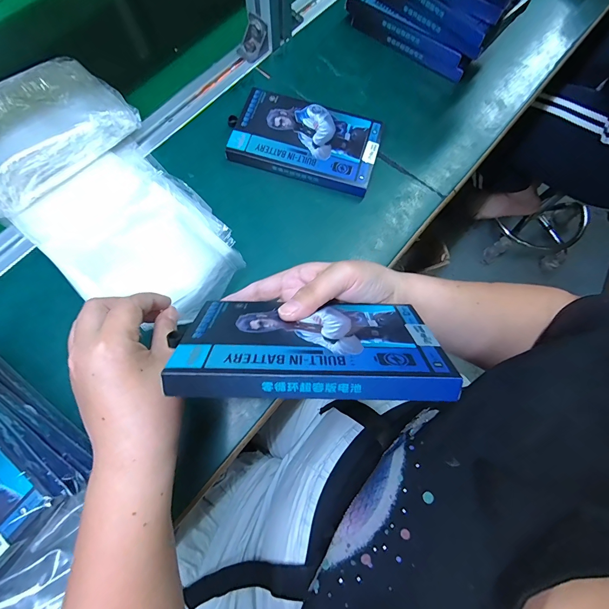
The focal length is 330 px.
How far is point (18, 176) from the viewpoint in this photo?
12.66 inches

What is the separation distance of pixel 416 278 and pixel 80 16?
2.852ft

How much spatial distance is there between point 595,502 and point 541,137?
883 millimetres

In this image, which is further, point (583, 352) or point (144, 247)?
point (144, 247)

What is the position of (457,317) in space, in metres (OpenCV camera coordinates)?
(0.132, 0.011, 0.285)

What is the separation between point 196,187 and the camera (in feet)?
1.24

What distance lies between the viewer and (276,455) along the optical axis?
486 mm

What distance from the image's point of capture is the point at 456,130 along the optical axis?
1.406 feet

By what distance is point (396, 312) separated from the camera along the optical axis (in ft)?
0.82

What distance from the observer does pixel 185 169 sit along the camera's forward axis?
1.255 ft

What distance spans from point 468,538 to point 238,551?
0.994ft

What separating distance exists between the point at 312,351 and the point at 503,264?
46.57 inches

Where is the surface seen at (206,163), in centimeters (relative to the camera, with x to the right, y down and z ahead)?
(-11.4, -16.5, 38.7)

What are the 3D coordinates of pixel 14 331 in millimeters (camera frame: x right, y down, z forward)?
(-284, 26, 324)

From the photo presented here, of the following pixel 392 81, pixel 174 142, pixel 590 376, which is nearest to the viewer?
pixel 590 376

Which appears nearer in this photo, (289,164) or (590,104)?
(289,164)

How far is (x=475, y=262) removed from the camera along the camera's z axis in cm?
115.5

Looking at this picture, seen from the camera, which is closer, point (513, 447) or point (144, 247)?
point (513, 447)

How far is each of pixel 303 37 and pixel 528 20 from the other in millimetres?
320

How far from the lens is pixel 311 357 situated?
19.4 centimetres

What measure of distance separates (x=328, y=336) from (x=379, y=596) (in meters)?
0.14

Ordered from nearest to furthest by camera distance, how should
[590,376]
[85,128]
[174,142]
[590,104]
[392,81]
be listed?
1. [590,376]
2. [85,128]
3. [174,142]
4. [392,81]
5. [590,104]

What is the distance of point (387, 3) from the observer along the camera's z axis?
1.379 ft
